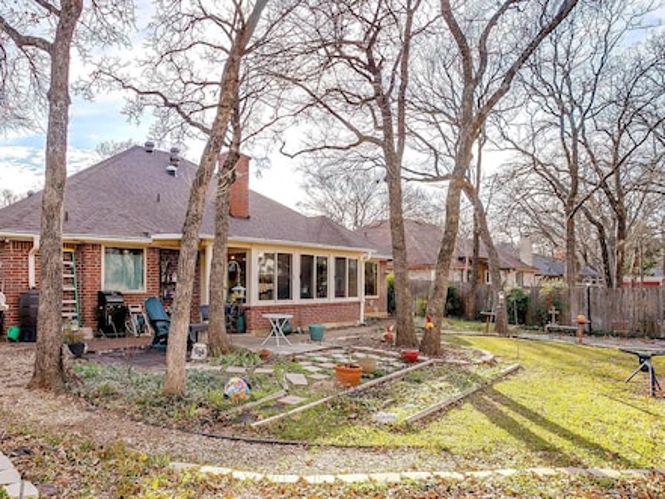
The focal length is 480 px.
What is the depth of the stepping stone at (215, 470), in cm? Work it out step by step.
Opposite edges: (199, 469), (231, 472)
Physical size ≈ 25.7 cm
Apparent size = √((231 − 199)² + (472 − 469)²) = 32 px
Distance from the camera = focal length × physical size ÷ apparent size = 480 × 25.7 ÷ 32 = 385.5 cm
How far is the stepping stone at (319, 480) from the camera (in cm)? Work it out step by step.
Opposite edges: (303, 479), (335, 478)
Physical size ≈ 24.9 cm
Apparent size = √((335 − 303)² + (479 − 478)²) = 32 px
Distance from the camera = focal length × physical size ÷ apparent size = 480 × 24.9 ÷ 32 = 373.5 cm
